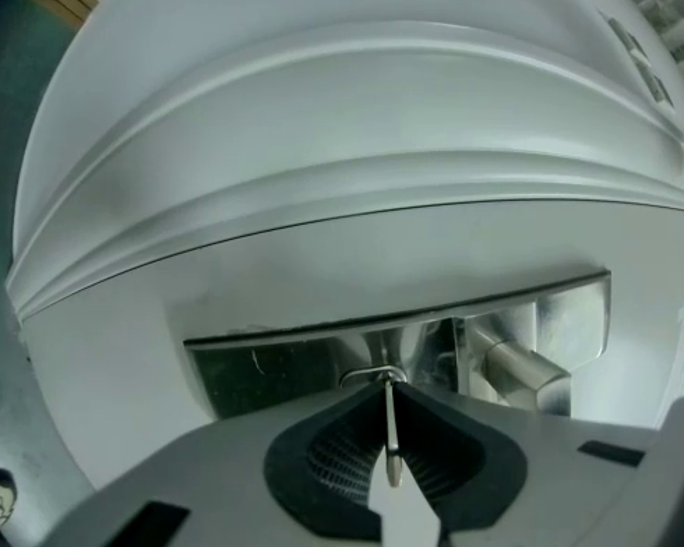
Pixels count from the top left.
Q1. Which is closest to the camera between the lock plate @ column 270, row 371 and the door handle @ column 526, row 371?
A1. The door handle.

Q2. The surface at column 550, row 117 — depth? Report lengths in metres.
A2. Approximately 0.078 metres.

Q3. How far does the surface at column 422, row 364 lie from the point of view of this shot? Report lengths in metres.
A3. Approximately 0.103 metres.

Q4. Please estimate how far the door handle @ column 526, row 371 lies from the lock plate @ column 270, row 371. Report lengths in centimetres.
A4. Approximately 13.4 centimetres.

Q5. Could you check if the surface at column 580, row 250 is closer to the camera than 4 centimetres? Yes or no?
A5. No.

